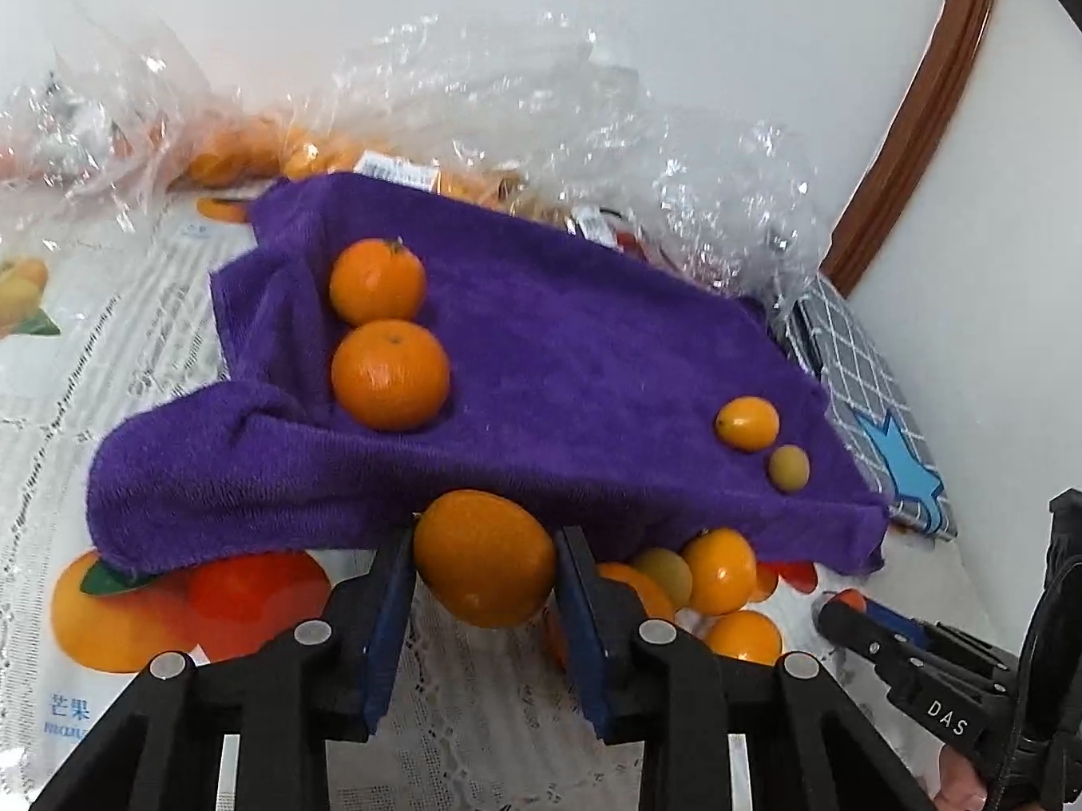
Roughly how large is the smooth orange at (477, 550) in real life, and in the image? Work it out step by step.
Physical size ≈ 3.6 cm
Edge pixels: (430, 503), (538, 611)
Apparent size = √((538 − 430)² + (611 − 503)²) = 153 px
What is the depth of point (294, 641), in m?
0.072
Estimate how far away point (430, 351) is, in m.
0.169
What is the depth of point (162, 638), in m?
0.097
